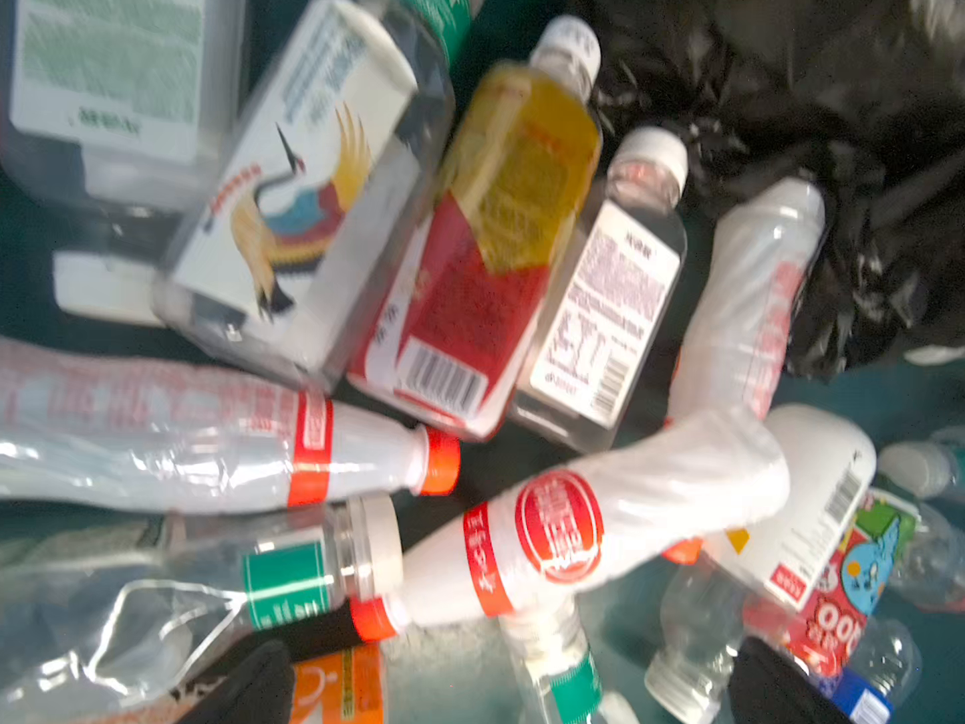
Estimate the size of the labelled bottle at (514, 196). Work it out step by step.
True span ≈ 18.4 cm
Endpoints: (415, 417), (590, 29)
Span in pixels = sqrt((590 - 415)^2 + (417 - 29)^2) = 426 px
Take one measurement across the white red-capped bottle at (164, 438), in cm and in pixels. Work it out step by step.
True span ≈ 5.1 cm
Endpoints: (162, 511), (168, 362)
Span in pixels = sqrt((168 - 162)^2 + (511 - 362)^2) = 149 px
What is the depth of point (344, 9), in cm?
16.3
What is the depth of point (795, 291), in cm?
24.7
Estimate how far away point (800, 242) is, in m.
0.238
